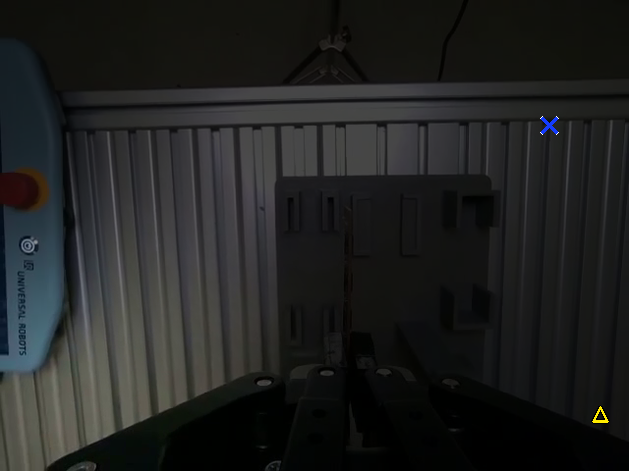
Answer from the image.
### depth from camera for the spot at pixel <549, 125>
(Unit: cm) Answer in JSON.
{"estimate_cm": 37.0}

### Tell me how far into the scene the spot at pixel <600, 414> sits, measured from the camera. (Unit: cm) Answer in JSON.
{"estimate_cm": 40.4}

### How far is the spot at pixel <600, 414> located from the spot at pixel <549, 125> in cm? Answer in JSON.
{"estimate_cm": 30.6}

